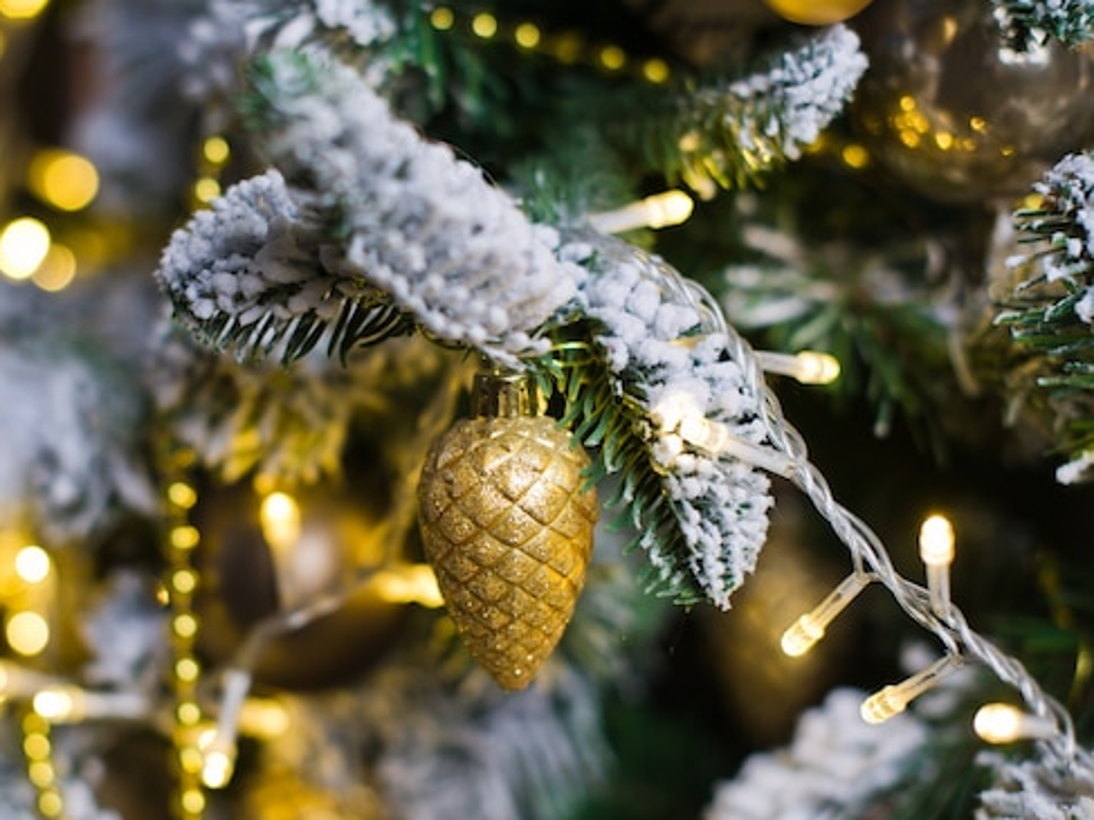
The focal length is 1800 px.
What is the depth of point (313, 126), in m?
0.35
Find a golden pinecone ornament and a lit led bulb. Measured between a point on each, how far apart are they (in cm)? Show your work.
Golden pinecone ornament: at (508, 526), depth ≈ 40.4 cm
Lit led bulb: at (906, 690), depth ≈ 39.9 cm
Offset in the image plane ≈ 9.5 cm
Depth offset = 40.4 - 39.9 = 0.5 cm
Straight-line distance = sqrt(offset in the image plane^2 + depth offset^2) = sqrt(9.5^2 + 0.5^2) = 9.5 cm
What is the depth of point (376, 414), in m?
0.52
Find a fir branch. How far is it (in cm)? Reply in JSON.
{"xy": [623, 405], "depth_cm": 40.4}
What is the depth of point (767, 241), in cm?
51.2
